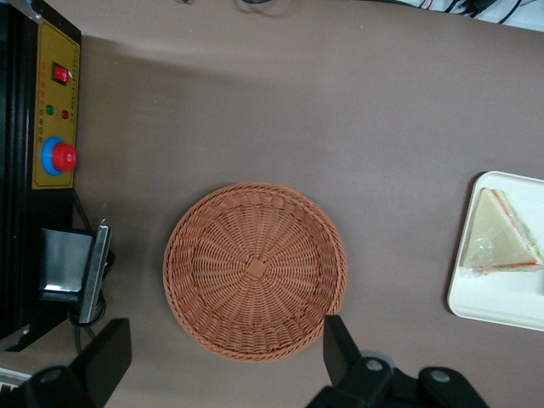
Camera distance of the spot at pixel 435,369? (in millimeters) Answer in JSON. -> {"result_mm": 102}
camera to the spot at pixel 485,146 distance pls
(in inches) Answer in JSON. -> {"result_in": 22.3}
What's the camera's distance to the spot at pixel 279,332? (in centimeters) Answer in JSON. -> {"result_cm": 56.2}
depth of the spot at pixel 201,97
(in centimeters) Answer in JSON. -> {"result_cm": 55.2}
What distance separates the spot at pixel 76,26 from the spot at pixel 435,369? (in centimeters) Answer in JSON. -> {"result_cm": 67.1}
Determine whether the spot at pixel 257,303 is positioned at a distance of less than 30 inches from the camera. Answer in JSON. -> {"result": true}
